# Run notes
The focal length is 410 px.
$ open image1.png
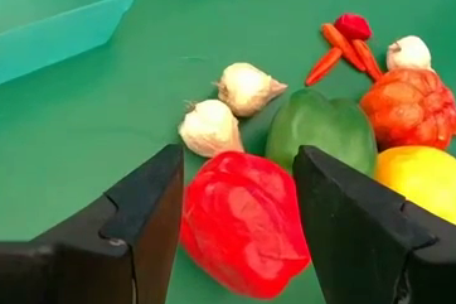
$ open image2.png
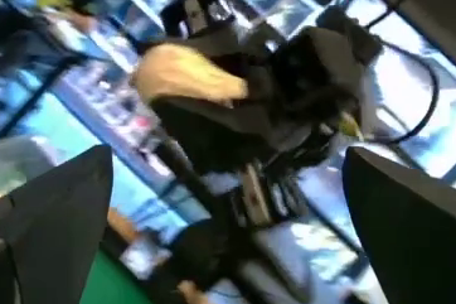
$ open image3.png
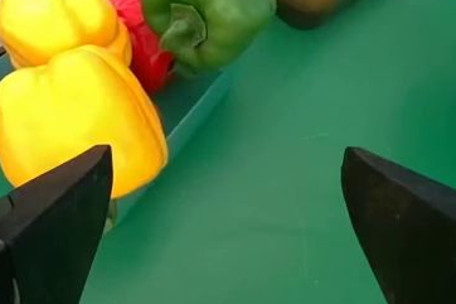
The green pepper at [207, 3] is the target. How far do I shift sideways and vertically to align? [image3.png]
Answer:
0.2 cm to the left, 2.5 cm up
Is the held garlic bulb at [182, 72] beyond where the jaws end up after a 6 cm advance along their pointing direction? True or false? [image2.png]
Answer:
True
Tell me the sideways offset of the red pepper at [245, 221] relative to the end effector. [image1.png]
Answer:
1.9 cm to the right
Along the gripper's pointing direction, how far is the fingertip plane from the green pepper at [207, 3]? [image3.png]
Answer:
13.9 cm
